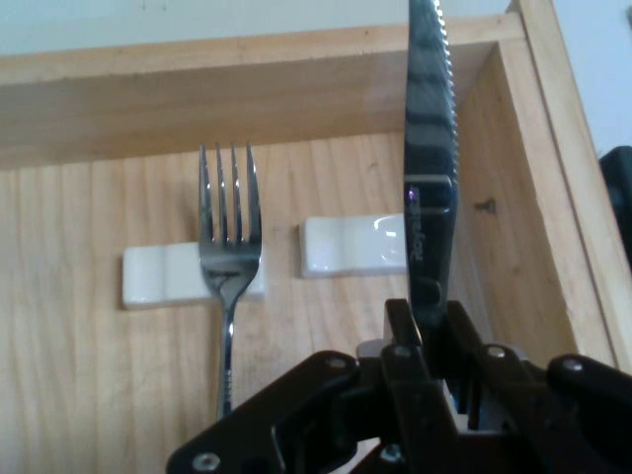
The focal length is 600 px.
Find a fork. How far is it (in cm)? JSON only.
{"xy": [229, 262], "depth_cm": 31.1}
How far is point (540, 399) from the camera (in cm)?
11.3
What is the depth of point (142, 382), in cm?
31.2
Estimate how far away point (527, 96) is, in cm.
27.9
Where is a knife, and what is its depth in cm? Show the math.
Location: (431, 145)
Opposite edges: (404, 175), (457, 175)
Apparent size = 457 - 404 = 53 px
Physical size ≈ 1.4 cm
Distance from the camera = focal length * physical size / apparent size = 600 * 1.4 / 53 = 15.8 cm
